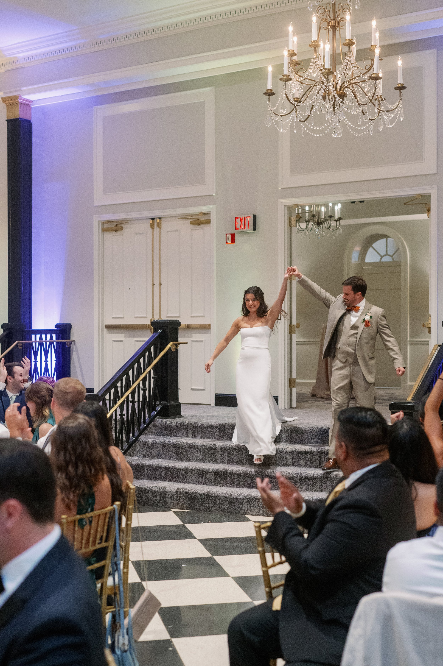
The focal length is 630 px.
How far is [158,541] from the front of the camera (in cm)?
448

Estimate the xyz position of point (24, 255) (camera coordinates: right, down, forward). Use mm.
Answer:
(-2636, -1045, 8430)

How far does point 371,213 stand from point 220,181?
3.88 m

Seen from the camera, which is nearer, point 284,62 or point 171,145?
point 284,62

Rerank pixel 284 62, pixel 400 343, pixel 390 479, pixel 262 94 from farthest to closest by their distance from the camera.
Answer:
pixel 400 343 > pixel 262 94 > pixel 284 62 > pixel 390 479

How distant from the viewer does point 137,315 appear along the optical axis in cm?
820

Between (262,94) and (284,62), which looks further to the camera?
(262,94)

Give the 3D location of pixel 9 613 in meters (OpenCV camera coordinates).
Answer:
(-0.35, 0.47, 1.04)

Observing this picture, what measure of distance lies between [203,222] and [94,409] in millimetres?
5238

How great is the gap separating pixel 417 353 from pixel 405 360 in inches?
8.5

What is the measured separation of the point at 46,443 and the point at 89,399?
2.69 m

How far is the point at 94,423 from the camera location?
2721mm

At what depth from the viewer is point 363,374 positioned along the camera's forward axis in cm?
506

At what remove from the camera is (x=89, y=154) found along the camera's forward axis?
8414 mm

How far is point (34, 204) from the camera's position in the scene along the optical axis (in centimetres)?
866

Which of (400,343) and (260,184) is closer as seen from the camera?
(260,184)

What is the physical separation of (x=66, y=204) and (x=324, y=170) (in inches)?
143

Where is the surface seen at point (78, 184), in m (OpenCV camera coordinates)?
(-1.94, -2.01, 8.51)

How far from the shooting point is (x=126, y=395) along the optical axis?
5926 millimetres

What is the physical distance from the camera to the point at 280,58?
6.93m

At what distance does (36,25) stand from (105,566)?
727 centimetres

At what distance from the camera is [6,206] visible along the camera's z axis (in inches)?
341

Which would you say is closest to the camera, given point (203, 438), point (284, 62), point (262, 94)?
point (284, 62)
